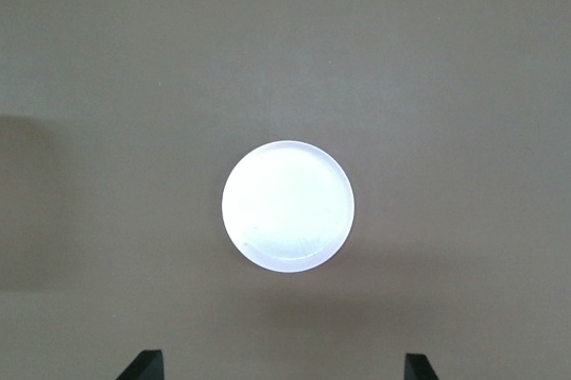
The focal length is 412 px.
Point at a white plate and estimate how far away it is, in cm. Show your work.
Location: (288, 208)
Endpoints: (222, 206), (354, 206)
Span in the image = 354 - 222 = 132 px
True span: about 18.5 cm
Depth = focal length * true span / span in the image = 412 * 18.5 / 132 = 57.7 cm
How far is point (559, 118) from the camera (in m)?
0.566
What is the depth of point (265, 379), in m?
0.623
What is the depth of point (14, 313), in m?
0.620
